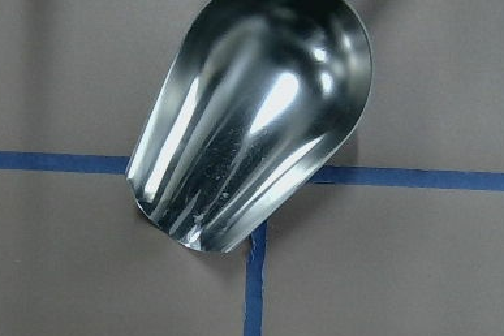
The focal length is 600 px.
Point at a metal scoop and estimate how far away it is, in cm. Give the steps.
Position in the image: (249, 111)
Edge pixels: (185, 35), (359, 122)
Size in the image = √((359 − 185)² + (122 − 35)²) = 195 px
Real size ≈ 9.8 cm
Depth = focal length × real size / size in the image = 600 × 9.8 / 195 = 30.2 cm
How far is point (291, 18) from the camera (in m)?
0.308
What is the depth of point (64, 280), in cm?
33.8
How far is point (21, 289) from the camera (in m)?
0.338
